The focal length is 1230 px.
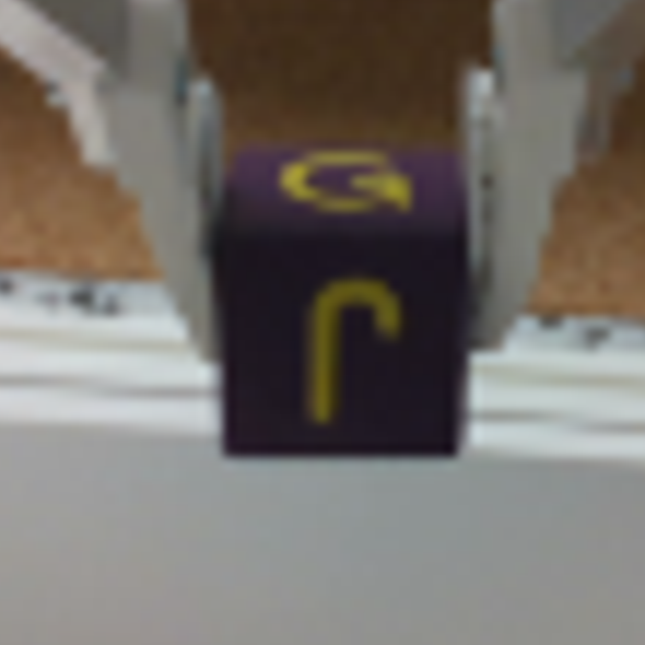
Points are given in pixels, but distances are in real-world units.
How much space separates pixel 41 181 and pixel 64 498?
9.7 centimetres

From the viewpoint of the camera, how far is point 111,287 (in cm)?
32.4

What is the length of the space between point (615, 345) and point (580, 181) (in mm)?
90

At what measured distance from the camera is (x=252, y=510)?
32.8cm

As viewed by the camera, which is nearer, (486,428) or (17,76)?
(486,428)

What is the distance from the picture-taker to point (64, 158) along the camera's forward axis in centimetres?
37.7

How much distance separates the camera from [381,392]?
0.638ft

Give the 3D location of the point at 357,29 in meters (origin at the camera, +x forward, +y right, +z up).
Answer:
(0.503, 0.014, 0.121)

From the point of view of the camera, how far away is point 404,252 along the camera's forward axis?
0.181 m

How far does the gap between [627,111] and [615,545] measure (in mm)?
205

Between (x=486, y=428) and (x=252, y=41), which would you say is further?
(x=252, y=41)

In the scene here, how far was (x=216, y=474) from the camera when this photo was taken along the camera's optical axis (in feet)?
1.057

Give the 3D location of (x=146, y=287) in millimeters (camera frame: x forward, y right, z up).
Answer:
(324, -46, 9)

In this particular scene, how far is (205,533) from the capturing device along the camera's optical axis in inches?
13.03

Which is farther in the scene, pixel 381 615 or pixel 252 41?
pixel 252 41

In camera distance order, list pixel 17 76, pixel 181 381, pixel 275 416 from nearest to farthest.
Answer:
pixel 275 416, pixel 181 381, pixel 17 76

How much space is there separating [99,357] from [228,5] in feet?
0.768

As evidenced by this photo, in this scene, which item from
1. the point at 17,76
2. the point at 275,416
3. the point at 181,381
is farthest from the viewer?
the point at 17,76

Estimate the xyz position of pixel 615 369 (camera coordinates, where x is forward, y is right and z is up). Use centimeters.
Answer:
(34.4, 8.2, -1.3)

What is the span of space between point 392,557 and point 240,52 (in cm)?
21.6

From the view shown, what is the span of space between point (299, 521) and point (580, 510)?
7.6cm

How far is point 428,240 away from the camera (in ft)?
0.591

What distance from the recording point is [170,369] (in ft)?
1.047
